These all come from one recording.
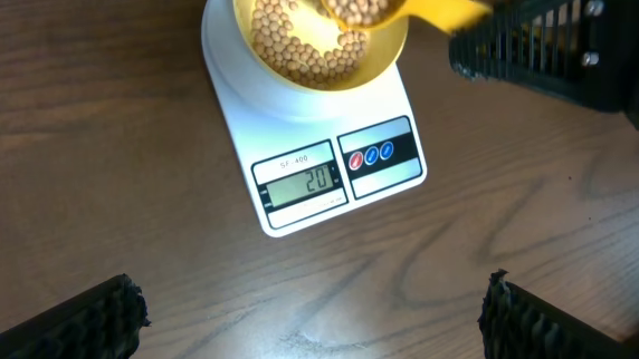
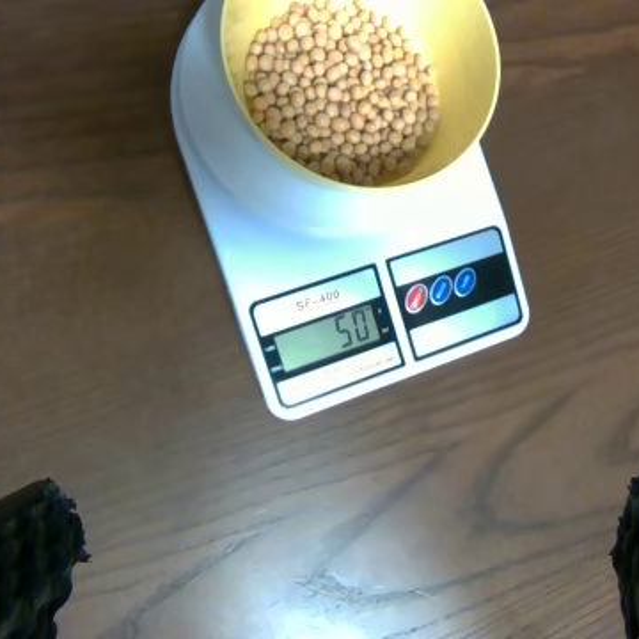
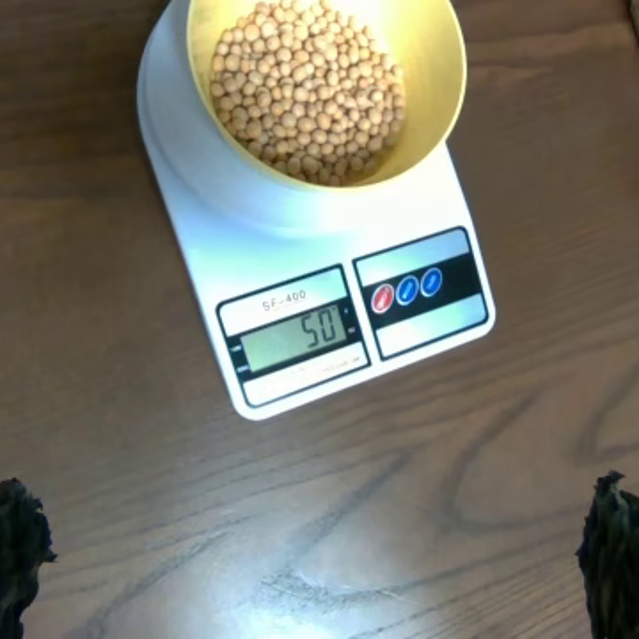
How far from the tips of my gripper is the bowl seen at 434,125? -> 8.3 inches.
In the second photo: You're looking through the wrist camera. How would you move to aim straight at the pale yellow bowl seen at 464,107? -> Right 2.0 inches, then up 1.7 inches.
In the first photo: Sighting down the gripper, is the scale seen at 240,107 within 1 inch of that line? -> No.
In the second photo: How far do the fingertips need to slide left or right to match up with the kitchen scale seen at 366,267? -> Right 0.3 inches.
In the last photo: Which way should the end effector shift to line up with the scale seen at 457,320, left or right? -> Right.
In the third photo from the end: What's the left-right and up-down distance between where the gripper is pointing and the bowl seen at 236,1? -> Left 2.0 inches, then up 2.7 inches.
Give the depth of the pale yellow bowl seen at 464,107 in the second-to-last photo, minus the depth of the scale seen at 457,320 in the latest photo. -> -1.8 inches.
